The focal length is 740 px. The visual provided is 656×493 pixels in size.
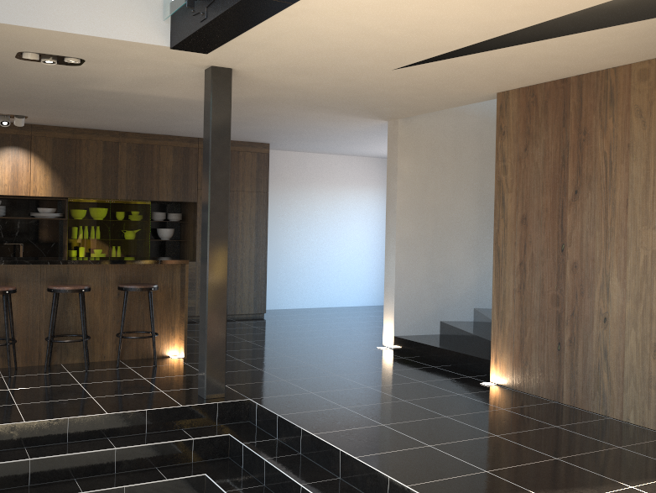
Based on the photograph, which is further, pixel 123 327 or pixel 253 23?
pixel 123 327

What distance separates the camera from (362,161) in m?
13.4

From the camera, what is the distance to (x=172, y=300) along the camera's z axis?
796 centimetres

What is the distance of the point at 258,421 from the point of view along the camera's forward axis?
5.92m

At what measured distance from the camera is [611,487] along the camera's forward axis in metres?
4.13

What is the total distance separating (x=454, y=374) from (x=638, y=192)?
8.74 feet

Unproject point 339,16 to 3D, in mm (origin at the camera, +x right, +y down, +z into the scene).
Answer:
(69, -1397, 4494)

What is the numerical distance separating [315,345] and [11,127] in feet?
16.2

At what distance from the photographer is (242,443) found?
5490 mm

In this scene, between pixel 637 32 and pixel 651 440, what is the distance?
273 centimetres

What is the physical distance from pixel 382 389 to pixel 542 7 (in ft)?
11.8

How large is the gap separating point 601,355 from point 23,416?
14.3ft

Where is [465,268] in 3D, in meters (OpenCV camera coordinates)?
(1.67, 0.26, 8.94)

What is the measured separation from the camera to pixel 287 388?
6.52 metres

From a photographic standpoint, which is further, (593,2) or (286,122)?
(286,122)

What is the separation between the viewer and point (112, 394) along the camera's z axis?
6189mm

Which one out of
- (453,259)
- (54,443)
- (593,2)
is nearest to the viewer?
(593,2)

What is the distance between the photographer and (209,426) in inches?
234

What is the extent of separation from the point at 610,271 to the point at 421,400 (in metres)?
1.83

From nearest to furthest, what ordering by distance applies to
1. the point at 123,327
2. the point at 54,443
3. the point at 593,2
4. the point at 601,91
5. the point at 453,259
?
the point at 593,2 → the point at 54,443 → the point at 601,91 → the point at 123,327 → the point at 453,259

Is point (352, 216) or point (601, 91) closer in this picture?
point (601, 91)

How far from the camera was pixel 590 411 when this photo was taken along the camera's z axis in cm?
586

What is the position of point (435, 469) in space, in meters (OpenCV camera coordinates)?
(0.64, 1.31, 4.39)
